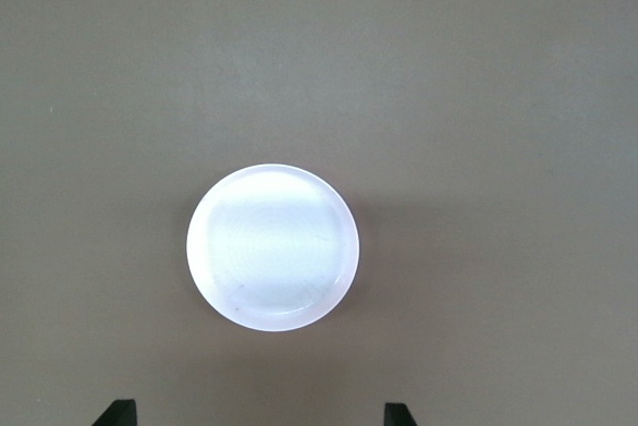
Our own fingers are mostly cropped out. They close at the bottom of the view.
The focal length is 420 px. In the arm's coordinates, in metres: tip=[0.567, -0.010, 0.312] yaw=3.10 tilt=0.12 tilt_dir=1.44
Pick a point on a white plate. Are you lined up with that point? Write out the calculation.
White plate: pixel (273, 244)
Spot straight below the gripper: (282, 247)
Gap right in the image ≈ -0.009 m
Gap up in the image ≈ 0.004 m
Image right, in the arm's axes = (cos(yaw), sin(yaw)) = (cos(3.10), sin(3.10)) = (-0.999, 0.042)
Image up, in the arm's axes = (-sin(yaw), cos(yaw)) = (-0.042, -0.999)
Move = gap right * image right + gap up * image up = -0.009 * (-0.999, 0.042) + 0.004 * (-0.042, -0.999) = (0.009, -0.004) m
New position = tip + move = (0.567, -0.010) + (0.009, -0.004) = (0.576, -0.014) m
Length of the move = sqrt(0.009^2 + (-0.004)^2) = 0.010 m
Lined up (within 0.02 m)? 0.010 < 0.02, so yes
